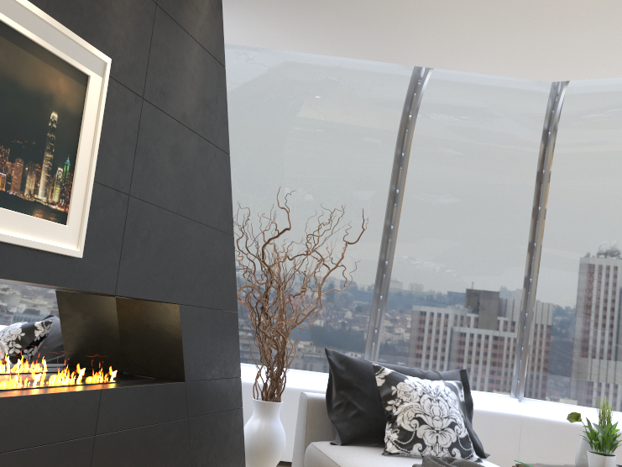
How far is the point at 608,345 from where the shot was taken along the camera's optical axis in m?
6.04

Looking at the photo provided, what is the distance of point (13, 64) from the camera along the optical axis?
2.46 m

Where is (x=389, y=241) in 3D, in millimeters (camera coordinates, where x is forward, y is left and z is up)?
(6154, -643, -67)

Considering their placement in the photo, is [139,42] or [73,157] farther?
[139,42]

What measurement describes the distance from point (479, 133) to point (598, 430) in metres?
2.55

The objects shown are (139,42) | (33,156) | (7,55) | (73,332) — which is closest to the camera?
(7,55)

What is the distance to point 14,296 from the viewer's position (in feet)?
10.2

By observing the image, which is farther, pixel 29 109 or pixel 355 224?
pixel 355 224

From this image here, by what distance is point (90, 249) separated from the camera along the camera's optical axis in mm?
2972

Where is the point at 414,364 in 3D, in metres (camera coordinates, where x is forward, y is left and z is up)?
(6.42, -0.89, -1.13)

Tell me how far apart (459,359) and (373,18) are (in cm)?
327

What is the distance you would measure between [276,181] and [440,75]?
60.7 inches

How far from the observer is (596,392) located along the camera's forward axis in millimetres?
6133

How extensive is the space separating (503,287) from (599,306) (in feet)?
2.51

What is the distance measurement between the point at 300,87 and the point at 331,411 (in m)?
2.61

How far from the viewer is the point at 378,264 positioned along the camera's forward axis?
6.26 metres

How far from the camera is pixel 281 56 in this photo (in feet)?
18.7

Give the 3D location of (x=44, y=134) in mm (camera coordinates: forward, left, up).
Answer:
(2638, 950, 351)

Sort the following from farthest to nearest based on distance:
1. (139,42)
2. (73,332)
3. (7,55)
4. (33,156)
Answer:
(73,332) → (139,42) → (33,156) → (7,55)

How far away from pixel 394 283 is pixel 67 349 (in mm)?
3357

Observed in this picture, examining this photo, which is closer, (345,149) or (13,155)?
(13,155)

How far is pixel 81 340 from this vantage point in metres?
3.60

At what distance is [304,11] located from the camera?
4.29 metres
